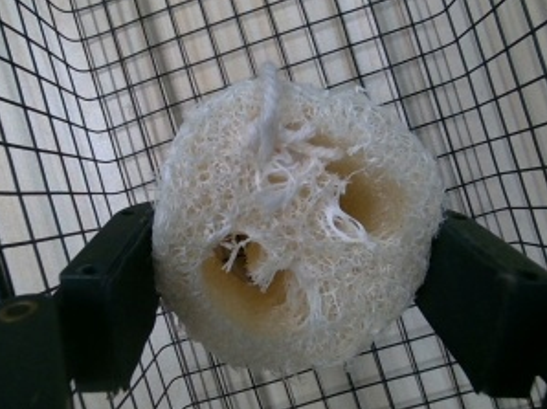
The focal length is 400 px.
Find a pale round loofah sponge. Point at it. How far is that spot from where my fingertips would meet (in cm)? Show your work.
Where the fingertips would meet: at (278, 221), depth ≈ 11.2 cm
Pale round loofah sponge: at (298, 221), depth ≈ 6.8 cm
Ahead = object depth - fingertip depth = 6.8 - 11.2 = -4.4 cm
Right of the fingertips ≈ 0.0 cm
Down from the fingertips ≈ -0.3 cm
Straight-line distance = sqrt(ahead^2 + right^2 + down^2) = sqrt((-4.4)^2 + 0.0^2 + (-0.3)^2) = 4.4 cm
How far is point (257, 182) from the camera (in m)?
0.07
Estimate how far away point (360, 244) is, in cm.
7.0
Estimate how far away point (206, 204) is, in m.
0.07
